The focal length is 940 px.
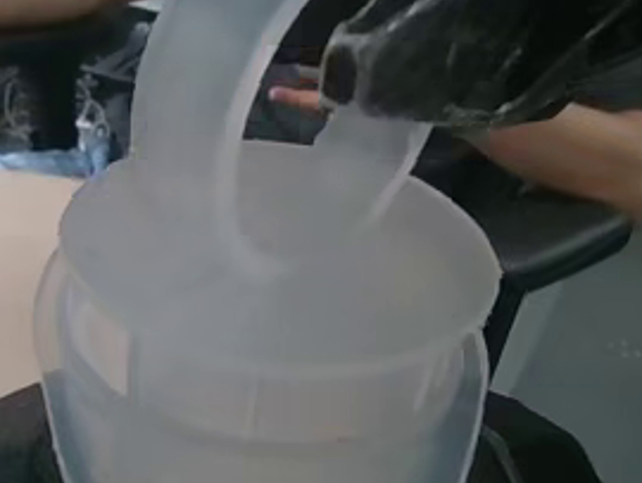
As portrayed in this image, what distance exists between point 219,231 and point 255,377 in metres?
0.012

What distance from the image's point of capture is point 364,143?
7.7cm

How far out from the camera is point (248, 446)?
0.234 ft

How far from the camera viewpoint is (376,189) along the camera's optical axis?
78mm

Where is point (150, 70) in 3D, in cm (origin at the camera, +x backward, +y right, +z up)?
(-6.9, -1.2, 1.2)

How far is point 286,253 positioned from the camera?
0.076 meters

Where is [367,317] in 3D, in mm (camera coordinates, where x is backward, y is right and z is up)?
(-74, 3, -6)

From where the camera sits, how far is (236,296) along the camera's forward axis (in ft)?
0.240

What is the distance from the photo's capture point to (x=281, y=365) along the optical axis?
2.74 inches

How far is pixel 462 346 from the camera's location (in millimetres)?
78

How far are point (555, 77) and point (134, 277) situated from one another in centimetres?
3.4

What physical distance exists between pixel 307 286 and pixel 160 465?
0.71 inches

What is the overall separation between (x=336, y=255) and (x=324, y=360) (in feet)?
0.033

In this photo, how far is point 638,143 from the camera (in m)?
0.919

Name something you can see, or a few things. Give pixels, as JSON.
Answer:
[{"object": "plunger ring", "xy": [255, 77]}]
